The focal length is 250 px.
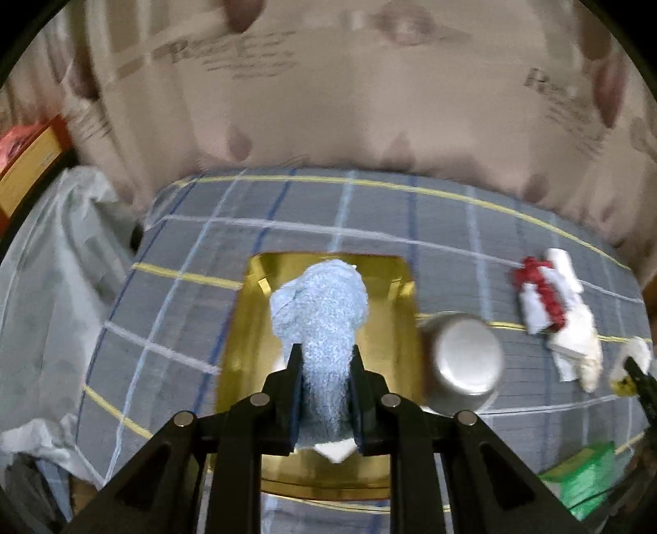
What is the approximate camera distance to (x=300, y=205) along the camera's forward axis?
37.2 centimetres

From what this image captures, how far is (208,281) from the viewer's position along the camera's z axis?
12.23 inches

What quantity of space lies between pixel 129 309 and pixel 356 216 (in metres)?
0.366

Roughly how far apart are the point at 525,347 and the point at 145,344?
491mm

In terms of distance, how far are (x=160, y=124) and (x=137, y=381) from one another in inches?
16.99

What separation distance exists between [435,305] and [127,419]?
409 millimetres

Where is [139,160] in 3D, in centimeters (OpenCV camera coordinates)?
(-35.1, -23.3, 34.1)

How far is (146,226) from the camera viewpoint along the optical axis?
415 millimetres

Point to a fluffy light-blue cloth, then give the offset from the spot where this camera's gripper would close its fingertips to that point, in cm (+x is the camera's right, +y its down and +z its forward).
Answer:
(325, 316), offset (0.1, -1.9, -1.2)

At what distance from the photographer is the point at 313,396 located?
95 mm

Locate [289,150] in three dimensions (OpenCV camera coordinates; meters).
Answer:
(-0.061, -0.231, 0.392)

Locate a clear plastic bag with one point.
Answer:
(53, 267)

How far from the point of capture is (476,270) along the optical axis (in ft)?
0.987

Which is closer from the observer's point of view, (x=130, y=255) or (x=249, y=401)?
(x=249, y=401)

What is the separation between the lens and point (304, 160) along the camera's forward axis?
0.406 m

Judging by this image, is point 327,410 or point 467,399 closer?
point 327,410

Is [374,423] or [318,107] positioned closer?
[374,423]

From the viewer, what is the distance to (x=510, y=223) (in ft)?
1.111

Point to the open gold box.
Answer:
[246,329]

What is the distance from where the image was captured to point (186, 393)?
23.2 centimetres
